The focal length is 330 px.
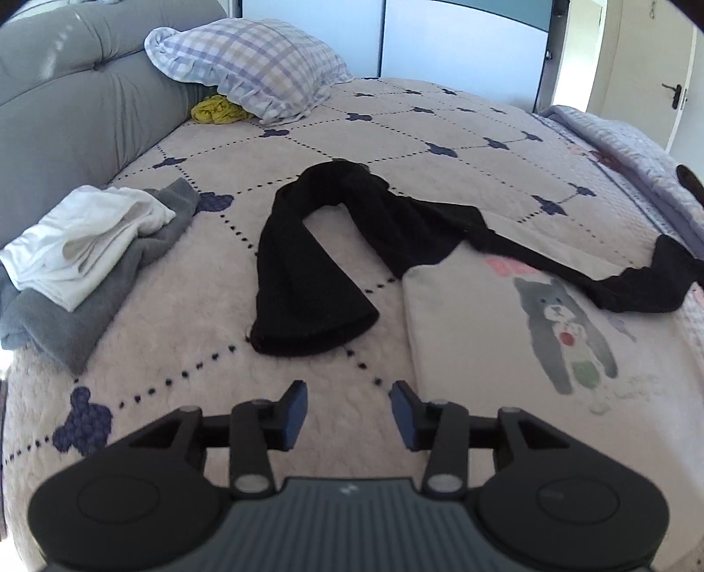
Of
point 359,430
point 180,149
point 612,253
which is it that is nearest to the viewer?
point 359,430

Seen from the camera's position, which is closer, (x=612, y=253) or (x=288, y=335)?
(x=288, y=335)

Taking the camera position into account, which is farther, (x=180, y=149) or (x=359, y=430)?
(x=180, y=149)

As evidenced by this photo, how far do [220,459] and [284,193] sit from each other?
0.250 meters

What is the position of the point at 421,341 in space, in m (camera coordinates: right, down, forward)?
(0.051, 0.022, 0.227)

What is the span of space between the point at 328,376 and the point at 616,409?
0.753 feet

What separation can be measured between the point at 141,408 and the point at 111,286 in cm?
12.0

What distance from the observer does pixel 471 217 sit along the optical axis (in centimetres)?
33.8

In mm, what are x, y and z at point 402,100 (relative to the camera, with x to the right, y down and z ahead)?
(151, -579, 770)

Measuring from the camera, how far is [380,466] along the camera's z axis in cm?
17.4

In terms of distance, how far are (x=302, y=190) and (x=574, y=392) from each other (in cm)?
30.4

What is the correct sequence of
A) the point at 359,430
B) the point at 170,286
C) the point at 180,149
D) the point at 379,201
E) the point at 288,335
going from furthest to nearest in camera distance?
the point at 180,149 > the point at 379,201 > the point at 170,286 > the point at 288,335 > the point at 359,430

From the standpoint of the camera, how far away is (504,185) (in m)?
0.450

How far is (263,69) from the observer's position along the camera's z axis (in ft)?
1.736

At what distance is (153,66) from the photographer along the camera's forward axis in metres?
0.455

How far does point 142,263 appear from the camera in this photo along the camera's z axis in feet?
0.881

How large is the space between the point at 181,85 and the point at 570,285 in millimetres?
813

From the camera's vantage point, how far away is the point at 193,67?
0.504 metres

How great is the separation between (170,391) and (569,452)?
0.220 metres

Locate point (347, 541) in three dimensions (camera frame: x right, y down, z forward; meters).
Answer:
(0.000, 0.039, 0.045)

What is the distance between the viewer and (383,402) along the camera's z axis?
0.203 meters

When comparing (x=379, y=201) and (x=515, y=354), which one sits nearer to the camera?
(x=515, y=354)

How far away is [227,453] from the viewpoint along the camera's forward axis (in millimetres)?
167
